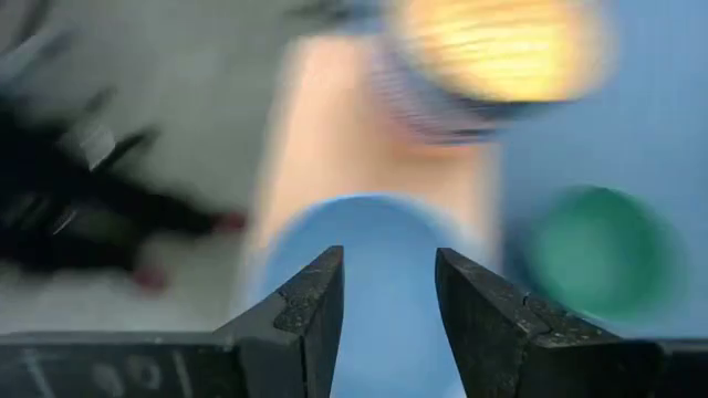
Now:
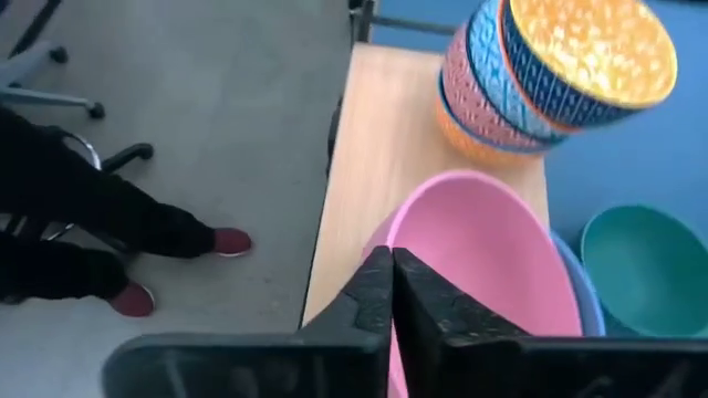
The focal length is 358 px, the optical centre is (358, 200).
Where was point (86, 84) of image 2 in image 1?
[92, 71]
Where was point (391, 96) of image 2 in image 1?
[334, 91]
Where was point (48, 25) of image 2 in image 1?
[52, 13]
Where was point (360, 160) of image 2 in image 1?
[298, 159]
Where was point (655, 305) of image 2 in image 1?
[616, 292]
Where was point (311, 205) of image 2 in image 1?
hidden
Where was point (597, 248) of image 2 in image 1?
[562, 234]
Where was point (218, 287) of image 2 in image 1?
[223, 267]
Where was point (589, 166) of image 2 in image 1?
[564, 148]
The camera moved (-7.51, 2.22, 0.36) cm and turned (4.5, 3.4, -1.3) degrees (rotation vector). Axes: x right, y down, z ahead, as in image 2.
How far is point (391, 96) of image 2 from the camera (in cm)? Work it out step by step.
Match in image 1: (334, 91)
Lens distortion: small
Corrected for the turn = (334, 91) rotated by (-4.5, -3.4, 1.3) degrees = (315, 120)
Disparity in x = 315 − 391 = -76 px
Pixels from centre = 315 − 358 = -43 px
Depth = (focal length × move right − pixels from centre × move ahead) / disparity = (358 × (-7.51) − (-43) × 0.36) / (-76) = (-2688.58 − (-15.48)) / (-76) = -2673.1 / (-76) = 35.2 cm
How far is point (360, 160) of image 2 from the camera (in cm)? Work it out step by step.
Match in image 1: (298, 159)
Lens distortion: small
Corrected for the turn = (298, 159) rotated by (-4.5, -3.4, 1.3) degrees = (277, 185)
Disparity in x = 277 − 360 = -83 px
Pixels from centre = 277 − 358 = -81 px
Depth = (focal length × move right − pixels from centre × move ahead) / disparity = (358 × (-7.51) − (-81) × 0.36) / (-83) = (-2688.58 − (-29.16)) / (-83) = -2659.42 / (-83) = 32.0 cm
